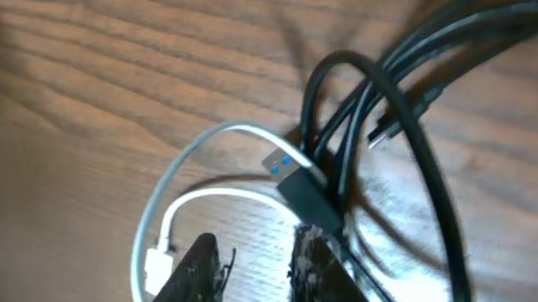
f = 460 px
L/R offset to the white connector near x=160, y=260 from the tips? Use centimetres. A rough figure will do. Left 4 cm
How far must you still advance to be level with the white connector near x=160, y=260? Use centimetres. A rough figure will do. ~11 cm
